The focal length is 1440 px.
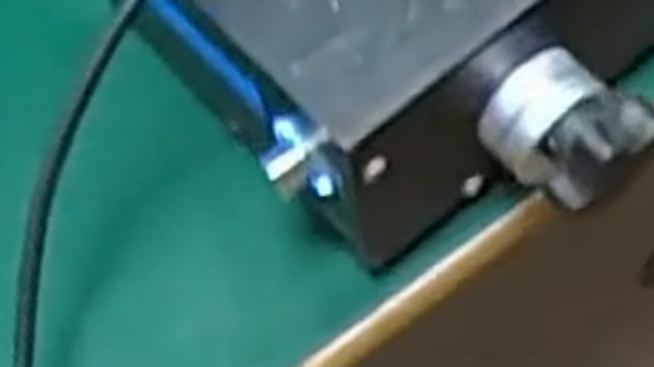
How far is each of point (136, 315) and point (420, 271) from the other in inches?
3.04

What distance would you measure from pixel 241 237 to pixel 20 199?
0.223 ft

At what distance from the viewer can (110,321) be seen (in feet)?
1.258

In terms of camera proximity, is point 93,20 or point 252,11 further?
point 93,20

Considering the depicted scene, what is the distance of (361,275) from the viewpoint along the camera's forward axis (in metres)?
0.382

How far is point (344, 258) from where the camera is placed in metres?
0.383

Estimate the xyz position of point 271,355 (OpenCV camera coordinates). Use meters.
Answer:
(-0.015, 0.045, 0.377)

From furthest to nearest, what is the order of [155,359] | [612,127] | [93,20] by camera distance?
1. [93,20]
2. [155,359]
3. [612,127]

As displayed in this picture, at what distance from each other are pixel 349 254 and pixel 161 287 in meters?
0.052

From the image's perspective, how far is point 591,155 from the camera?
1.072 ft

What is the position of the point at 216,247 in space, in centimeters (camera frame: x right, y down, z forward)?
(-3.0, 1.8, 39.2)

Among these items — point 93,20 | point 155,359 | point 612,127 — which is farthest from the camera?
point 93,20

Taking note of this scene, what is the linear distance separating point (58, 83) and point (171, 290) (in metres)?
0.077

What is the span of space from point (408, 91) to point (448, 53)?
13mm

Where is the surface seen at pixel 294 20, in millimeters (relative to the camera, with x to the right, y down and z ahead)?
(-8, -38, 334)

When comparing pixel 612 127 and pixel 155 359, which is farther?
pixel 155 359

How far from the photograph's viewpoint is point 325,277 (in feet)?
1.257

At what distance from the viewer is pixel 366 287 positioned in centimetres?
38.1

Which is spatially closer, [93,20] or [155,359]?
[155,359]

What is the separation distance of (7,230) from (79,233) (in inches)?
0.99

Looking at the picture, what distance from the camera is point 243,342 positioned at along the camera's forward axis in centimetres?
38.1

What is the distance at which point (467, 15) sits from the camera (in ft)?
1.080

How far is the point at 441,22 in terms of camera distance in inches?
12.95
